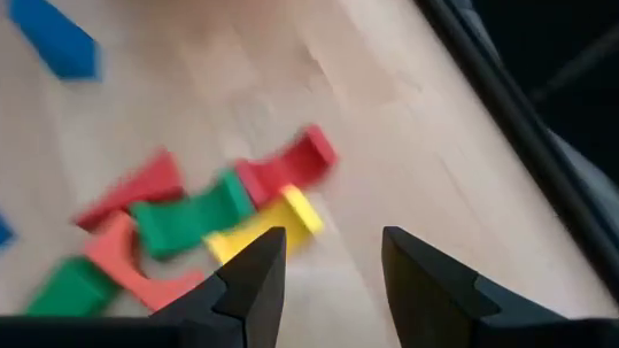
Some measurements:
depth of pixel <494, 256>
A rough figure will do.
Around 254 mm.
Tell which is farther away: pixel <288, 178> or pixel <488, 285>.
Pixel <288, 178> is further away.
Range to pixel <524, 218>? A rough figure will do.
Looks like 268 mm.
